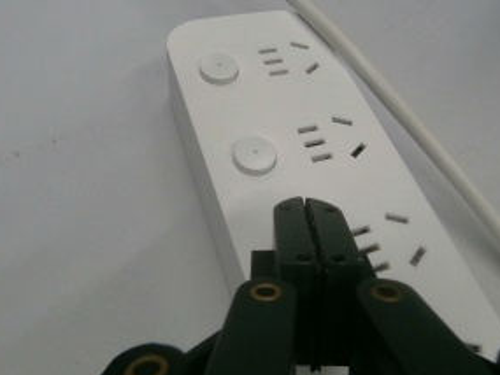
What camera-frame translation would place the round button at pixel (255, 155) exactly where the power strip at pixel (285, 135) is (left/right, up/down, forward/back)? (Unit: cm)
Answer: right 1.0 centimetres; up 0.8 centimetres; forward 0.8 centimetres
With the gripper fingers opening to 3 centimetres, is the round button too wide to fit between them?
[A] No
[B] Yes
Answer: [A]
